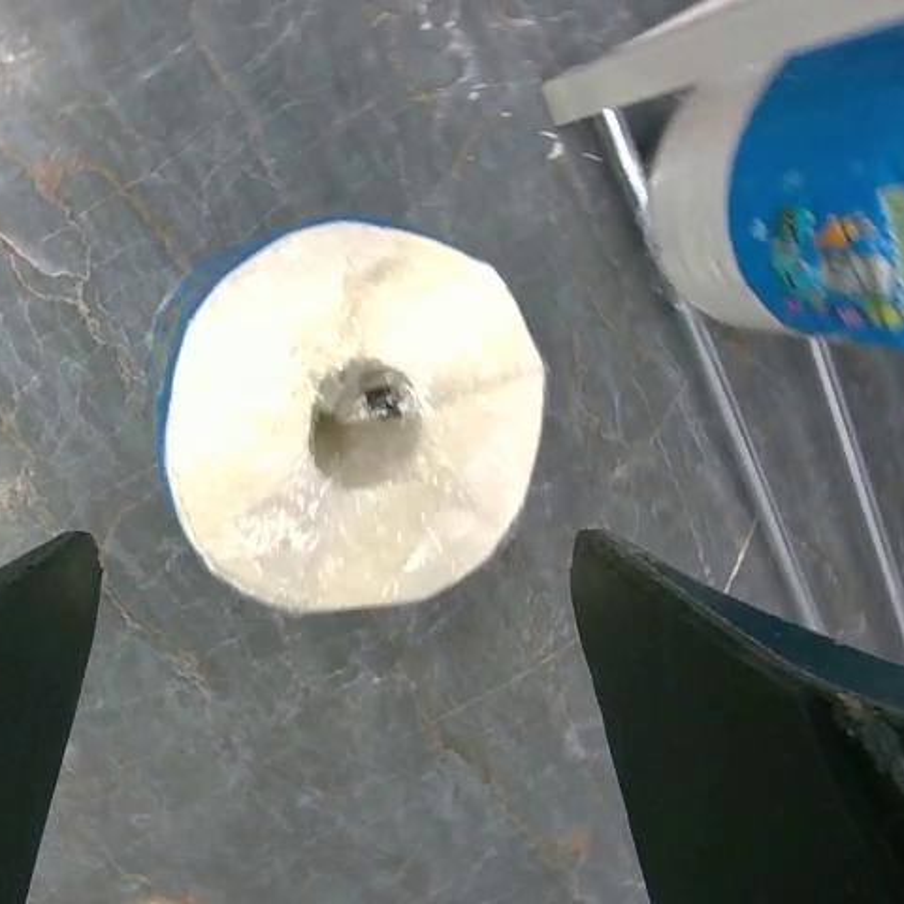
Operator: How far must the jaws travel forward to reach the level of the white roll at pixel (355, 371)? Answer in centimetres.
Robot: 7.4 centimeters
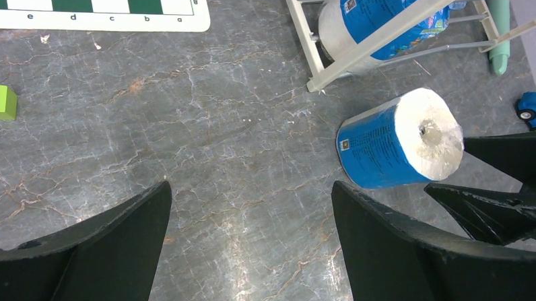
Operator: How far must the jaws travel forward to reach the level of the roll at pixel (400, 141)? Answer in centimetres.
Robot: 12.4 centimeters
